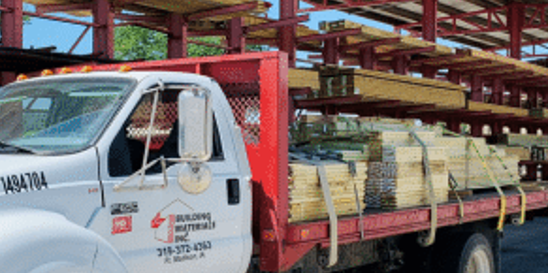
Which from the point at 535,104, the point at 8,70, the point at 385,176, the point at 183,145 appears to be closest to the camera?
the point at 183,145

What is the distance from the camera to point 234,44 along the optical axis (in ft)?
57.5

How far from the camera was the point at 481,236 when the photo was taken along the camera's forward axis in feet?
29.0

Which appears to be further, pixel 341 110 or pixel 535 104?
pixel 535 104

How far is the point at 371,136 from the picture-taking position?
302 inches

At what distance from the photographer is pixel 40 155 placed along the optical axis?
466 centimetres

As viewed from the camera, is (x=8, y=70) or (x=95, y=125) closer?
(x=95, y=125)

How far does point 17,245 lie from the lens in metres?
4.08

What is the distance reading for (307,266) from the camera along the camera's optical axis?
677cm

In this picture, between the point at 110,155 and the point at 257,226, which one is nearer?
the point at 110,155

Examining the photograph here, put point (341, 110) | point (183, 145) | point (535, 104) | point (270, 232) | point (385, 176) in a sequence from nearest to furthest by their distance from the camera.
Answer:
1. point (183, 145)
2. point (270, 232)
3. point (385, 176)
4. point (341, 110)
5. point (535, 104)

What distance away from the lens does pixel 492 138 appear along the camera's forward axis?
20.7m

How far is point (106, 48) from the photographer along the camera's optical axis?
14411 millimetres

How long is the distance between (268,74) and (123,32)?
5149 cm

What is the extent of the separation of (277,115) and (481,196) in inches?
153

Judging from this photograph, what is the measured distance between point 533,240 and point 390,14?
50.7 feet

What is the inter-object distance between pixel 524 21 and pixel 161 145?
27.1 meters

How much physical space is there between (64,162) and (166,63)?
207 cm

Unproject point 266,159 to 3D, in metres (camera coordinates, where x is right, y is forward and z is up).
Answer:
(-0.06, 6.02, -0.16)

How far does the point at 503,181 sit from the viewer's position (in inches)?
383

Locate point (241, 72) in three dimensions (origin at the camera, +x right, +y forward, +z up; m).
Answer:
(-0.25, 6.32, 0.49)

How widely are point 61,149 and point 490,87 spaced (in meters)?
20.2

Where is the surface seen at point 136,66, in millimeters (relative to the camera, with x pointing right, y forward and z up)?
(-1048, 6290, 531)
